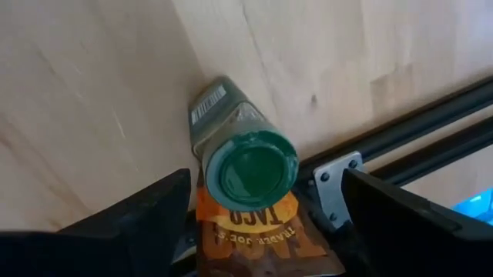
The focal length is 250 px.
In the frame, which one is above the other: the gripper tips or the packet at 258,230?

In the frame, the gripper tips are above the packet at 258,230.

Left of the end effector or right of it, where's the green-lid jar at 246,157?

Left for the green-lid jar at 246,157.

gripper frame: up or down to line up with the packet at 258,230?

Go down.

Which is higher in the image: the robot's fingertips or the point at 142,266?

The robot's fingertips are higher in the image.

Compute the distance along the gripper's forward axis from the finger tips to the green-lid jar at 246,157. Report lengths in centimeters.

Approximately 0.8 cm.

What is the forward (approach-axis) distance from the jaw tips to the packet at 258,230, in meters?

Still 0.027 m.

